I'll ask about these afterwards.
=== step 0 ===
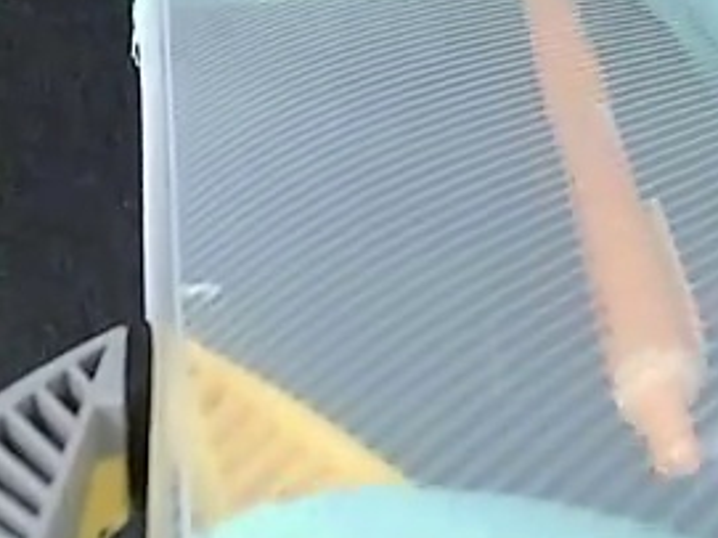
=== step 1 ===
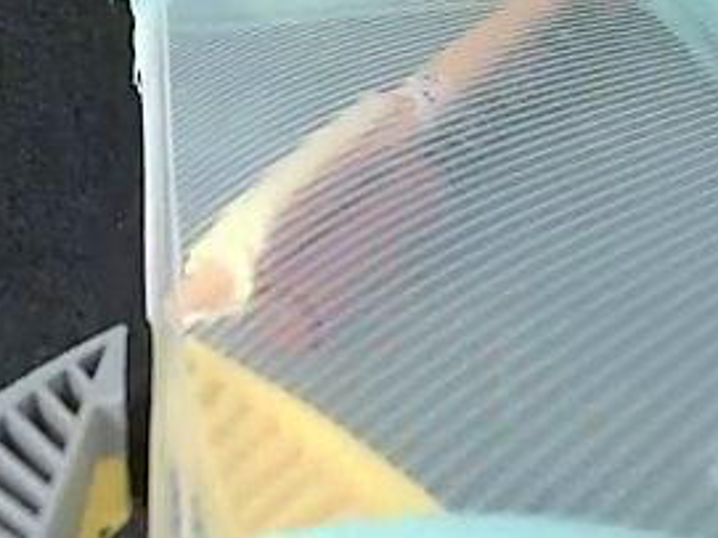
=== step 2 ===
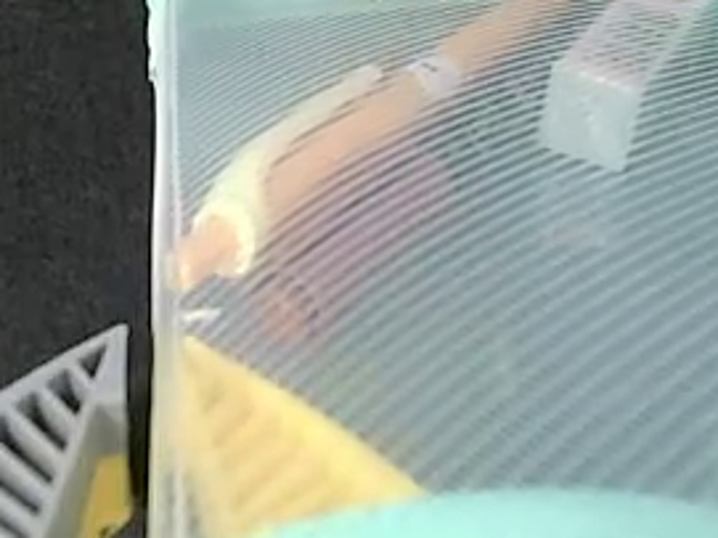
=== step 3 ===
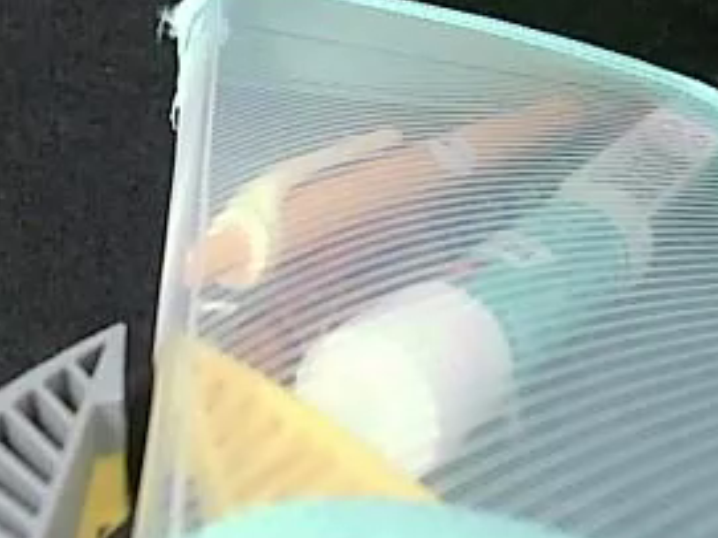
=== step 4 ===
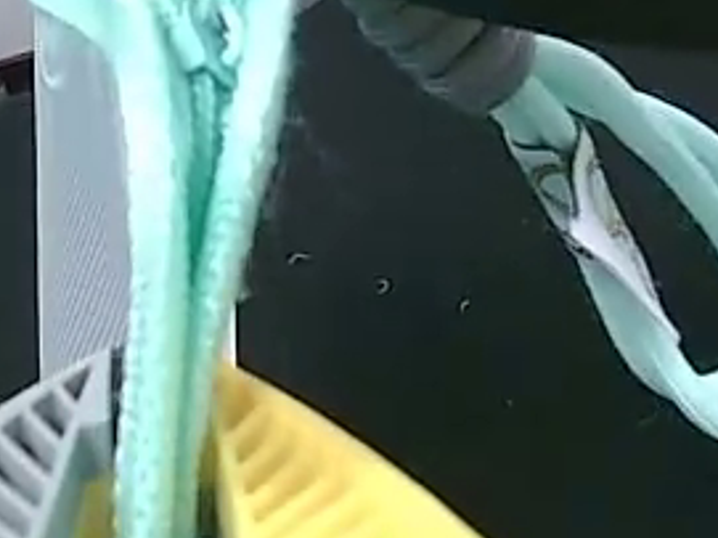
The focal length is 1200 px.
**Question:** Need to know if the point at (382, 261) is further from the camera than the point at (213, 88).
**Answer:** yes

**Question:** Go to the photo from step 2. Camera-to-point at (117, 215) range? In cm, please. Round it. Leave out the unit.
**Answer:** 26

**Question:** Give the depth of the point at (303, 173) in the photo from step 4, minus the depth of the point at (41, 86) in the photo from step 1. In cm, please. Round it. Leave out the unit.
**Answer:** 19

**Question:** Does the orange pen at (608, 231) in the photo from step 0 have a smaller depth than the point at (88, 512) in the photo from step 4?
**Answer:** no

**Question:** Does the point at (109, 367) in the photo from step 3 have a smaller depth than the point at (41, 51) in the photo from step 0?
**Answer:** yes

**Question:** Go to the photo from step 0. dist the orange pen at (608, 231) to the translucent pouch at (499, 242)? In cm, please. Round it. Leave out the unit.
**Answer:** 2

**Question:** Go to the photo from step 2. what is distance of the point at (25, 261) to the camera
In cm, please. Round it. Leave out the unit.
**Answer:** 26

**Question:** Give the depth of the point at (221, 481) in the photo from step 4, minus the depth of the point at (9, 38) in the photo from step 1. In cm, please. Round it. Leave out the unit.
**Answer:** -13

